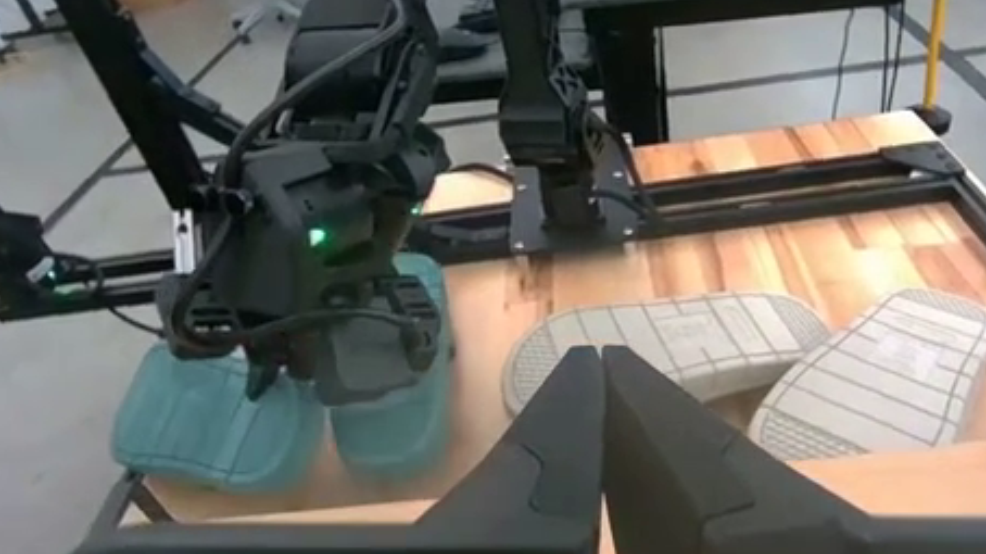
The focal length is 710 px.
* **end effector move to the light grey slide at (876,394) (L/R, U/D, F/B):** 19.8 centimeters to the right, 18.3 centimeters down, 28.1 centimeters forward
